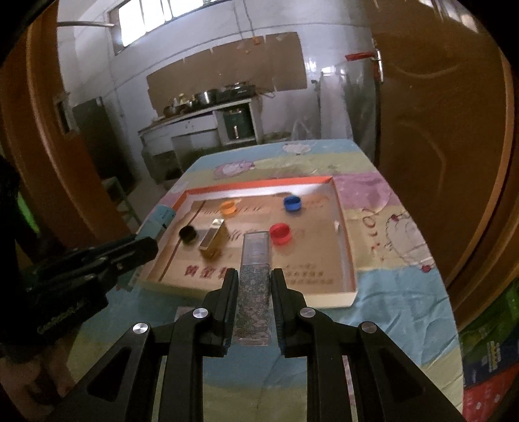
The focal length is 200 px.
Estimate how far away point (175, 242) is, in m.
0.328
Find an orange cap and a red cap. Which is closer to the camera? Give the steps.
Orange cap: at (228, 206), depth ~ 36.0 cm
Red cap: at (279, 232), depth ~ 27.6 cm
Compare the depths: 27.6 < 36.0
Closer: red cap
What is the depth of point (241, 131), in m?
1.686
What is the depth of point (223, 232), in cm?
31.1
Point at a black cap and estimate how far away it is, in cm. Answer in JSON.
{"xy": [188, 234], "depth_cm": 31.6}
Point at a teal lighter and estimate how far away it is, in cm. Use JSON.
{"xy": [159, 222], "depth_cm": 15.6}
